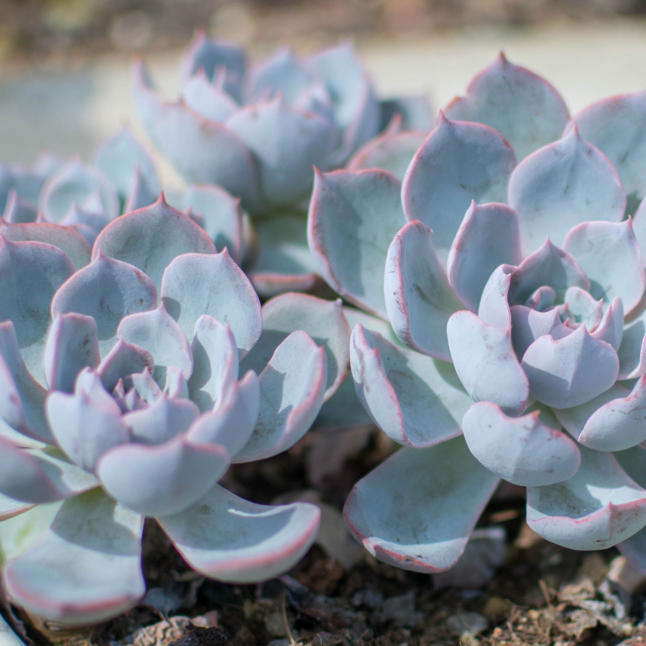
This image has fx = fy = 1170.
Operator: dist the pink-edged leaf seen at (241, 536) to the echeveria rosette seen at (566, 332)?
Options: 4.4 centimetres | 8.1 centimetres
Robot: 8.1 centimetres
